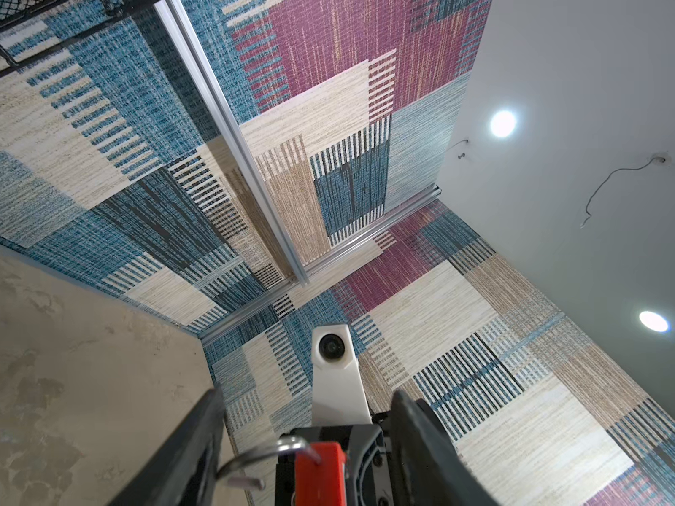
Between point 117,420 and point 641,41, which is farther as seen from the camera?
point 641,41

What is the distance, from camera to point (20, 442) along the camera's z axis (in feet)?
0.942

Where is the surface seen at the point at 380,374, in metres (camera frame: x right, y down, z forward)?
(0.115, 0.318, 0.823)

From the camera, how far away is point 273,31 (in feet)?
1.335

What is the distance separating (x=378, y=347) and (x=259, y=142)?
620 mm

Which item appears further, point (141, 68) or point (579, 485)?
point (579, 485)

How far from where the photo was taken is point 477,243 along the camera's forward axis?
964mm

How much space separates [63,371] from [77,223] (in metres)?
0.225

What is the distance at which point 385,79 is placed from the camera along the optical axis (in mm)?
580

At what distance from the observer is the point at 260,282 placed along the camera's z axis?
89.3 centimetres

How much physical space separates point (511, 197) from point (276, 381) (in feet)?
2.852

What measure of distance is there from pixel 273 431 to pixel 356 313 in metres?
0.393

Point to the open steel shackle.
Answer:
(261, 456)

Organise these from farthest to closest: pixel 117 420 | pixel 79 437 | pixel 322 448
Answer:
pixel 117 420 > pixel 79 437 > pixel 322 448

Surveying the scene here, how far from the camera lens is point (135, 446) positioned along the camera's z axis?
43.6 centimetres

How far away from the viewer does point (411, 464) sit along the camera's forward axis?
0.081 metres

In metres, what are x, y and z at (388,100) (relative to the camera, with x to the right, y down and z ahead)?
(0.107, -0.311, 0.624)

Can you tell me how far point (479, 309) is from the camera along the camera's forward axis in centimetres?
86.8
